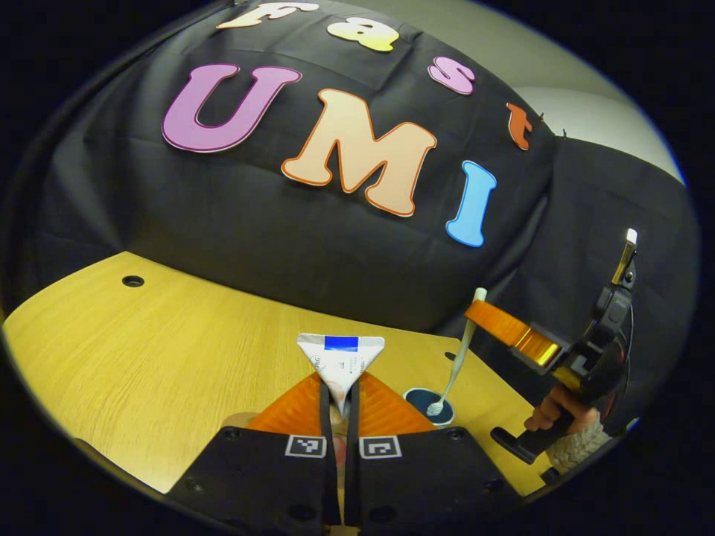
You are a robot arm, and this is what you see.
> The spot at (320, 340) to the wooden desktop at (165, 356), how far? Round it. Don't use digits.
eleven inches
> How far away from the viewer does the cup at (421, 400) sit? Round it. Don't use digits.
ten inches
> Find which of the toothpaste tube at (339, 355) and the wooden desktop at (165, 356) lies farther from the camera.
the wooden desktop
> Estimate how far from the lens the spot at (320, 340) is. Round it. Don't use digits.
five inches
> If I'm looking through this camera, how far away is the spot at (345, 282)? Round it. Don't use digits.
twenty-four inches
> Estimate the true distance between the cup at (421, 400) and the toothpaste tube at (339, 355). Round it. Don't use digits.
eight inches
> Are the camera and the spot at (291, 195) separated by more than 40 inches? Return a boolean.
false
